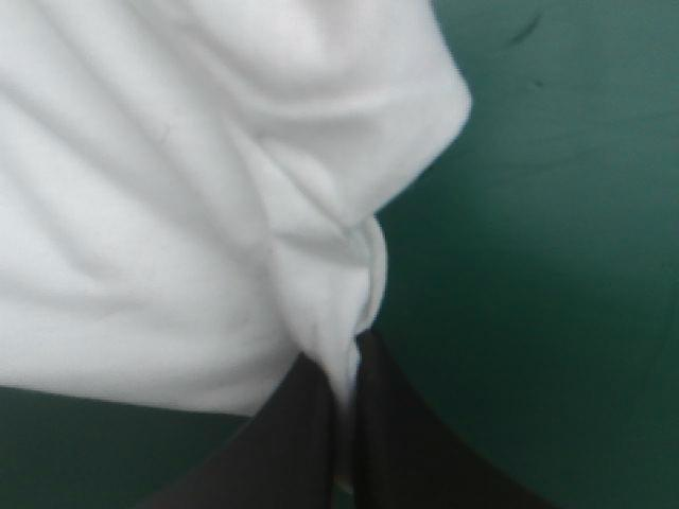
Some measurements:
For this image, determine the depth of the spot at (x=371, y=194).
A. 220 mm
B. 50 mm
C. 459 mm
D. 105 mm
D.
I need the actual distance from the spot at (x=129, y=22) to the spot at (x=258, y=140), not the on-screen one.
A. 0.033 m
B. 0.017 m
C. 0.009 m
A.
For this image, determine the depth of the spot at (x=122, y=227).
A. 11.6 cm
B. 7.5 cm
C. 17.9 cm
A.
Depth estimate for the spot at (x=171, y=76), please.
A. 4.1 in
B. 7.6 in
A.
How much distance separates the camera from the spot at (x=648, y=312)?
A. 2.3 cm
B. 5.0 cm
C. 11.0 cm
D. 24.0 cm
C.
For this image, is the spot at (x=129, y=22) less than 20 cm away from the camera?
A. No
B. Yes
B.
